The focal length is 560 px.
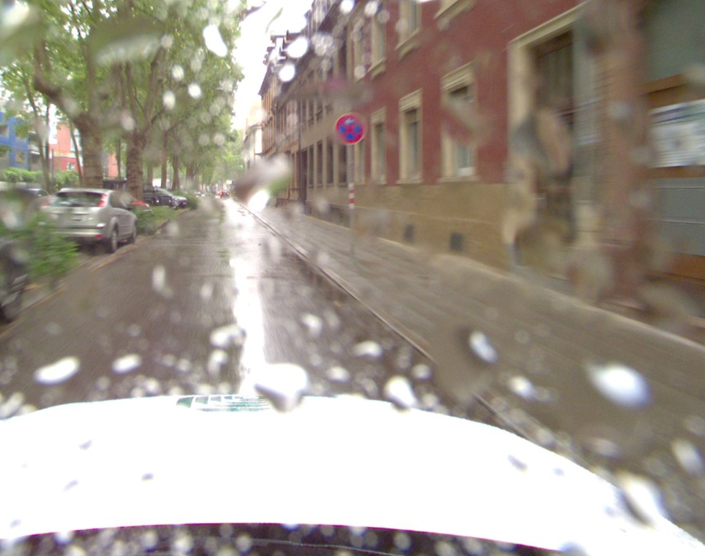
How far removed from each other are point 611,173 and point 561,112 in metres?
1.60

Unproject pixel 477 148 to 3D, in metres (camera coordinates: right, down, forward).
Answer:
(2.01, -2.21, 10.07)

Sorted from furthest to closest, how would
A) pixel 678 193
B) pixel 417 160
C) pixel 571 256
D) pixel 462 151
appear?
pixel 417 160 → pixel 462 151 → pixel 571 256 → pixel 678 193

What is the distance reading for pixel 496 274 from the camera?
9.15 m

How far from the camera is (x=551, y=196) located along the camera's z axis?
8.51m

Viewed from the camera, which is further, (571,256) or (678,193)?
(571,256)

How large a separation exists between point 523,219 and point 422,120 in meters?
4.40

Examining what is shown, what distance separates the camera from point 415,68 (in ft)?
41.6

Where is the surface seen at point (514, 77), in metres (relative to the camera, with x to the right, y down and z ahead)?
(2.31, -2.95, 8.74)

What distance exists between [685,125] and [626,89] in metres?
0.77

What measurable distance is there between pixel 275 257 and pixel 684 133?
7417 mm

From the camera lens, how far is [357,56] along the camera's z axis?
18.0m

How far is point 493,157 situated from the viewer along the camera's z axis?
960 centimetres

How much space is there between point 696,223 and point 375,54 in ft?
38.1

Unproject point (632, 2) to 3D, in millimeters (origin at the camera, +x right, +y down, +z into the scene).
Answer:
(2861, -2906, 6392)

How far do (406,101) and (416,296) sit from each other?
6946mm

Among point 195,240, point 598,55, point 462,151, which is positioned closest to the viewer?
point 598,55

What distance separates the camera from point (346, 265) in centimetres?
1077

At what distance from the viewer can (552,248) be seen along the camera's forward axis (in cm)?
863

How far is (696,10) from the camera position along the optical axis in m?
5.86

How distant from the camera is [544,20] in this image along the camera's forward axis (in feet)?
25.9

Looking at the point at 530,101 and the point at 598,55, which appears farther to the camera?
the point at 530,101

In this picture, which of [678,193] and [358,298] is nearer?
[678,193]
